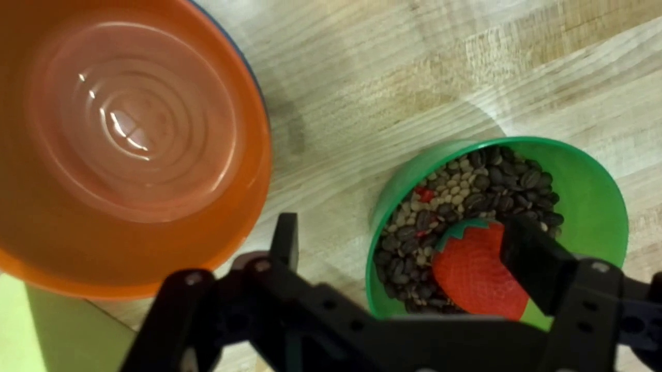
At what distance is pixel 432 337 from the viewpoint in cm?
8.6

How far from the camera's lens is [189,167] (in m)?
0.181

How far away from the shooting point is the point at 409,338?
0.258ft

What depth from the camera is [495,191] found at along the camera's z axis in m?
0.192

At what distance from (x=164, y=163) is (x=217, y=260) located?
0.197ft

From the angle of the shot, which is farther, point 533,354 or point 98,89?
point 98,89

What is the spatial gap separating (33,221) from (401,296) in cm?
17.4

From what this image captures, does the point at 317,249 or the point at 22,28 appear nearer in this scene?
the point at 22,28

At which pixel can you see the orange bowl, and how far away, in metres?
(130, 150), 0.177 metres

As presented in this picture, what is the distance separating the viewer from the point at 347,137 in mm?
192

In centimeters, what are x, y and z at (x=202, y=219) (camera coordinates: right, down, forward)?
(-6.1, 1.6, 18.0)

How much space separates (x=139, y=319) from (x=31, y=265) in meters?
0.084

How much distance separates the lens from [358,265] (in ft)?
0.715

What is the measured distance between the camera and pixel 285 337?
0.096 meters

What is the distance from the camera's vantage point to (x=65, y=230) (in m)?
0.165

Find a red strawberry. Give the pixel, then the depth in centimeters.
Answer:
(479, 270), 17.4 centimeters

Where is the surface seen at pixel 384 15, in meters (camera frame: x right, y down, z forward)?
(0.024, -0.078, 0.173)
